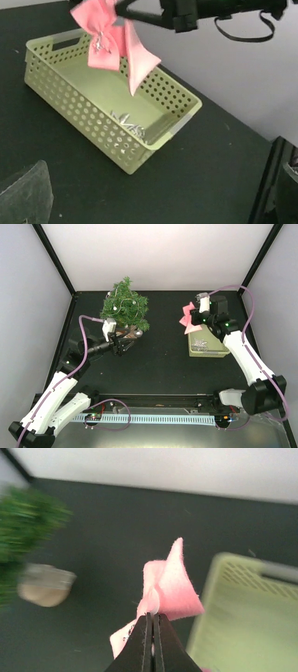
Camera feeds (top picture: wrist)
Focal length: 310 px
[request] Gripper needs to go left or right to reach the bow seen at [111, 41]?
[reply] left
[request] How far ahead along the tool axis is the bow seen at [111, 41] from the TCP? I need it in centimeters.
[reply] 29.3
